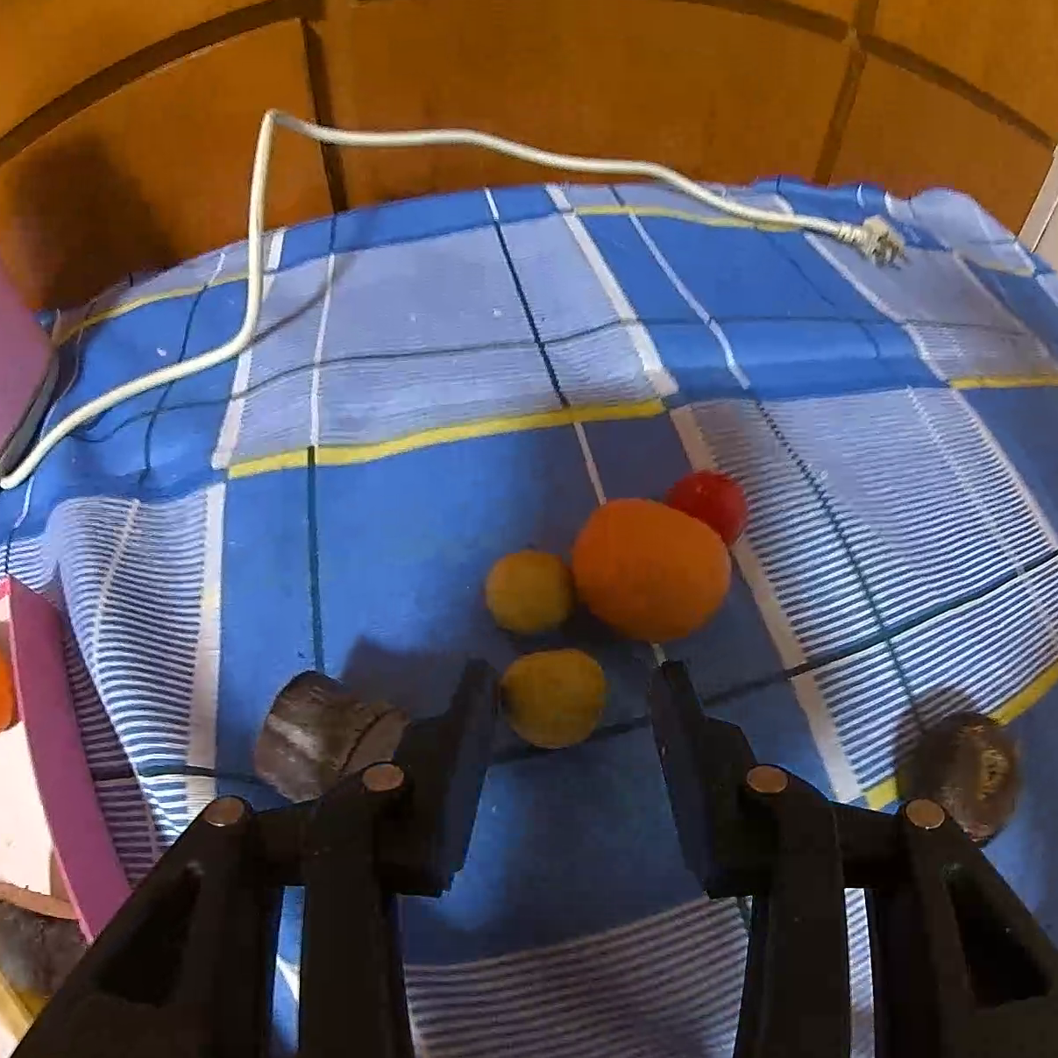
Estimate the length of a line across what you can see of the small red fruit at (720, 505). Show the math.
Physical size ≈ 2.4 cm
Edges: (681, 478), (746, 523)
Apparent size = √((746 − 681)² + (523 − 478)²) = 79 px
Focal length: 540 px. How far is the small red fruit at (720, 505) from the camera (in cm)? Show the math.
Depth = focal length × physical size / apparent size = 540 × 2.4 / 79 = 16.4 cm
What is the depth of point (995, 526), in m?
0.185
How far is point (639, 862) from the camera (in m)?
0.117
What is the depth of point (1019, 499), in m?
0.195
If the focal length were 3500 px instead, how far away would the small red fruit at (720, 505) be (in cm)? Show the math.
Depth = focal length × physical size / apparent size = 3500 × 2.4 / 79 = 106.3 cm
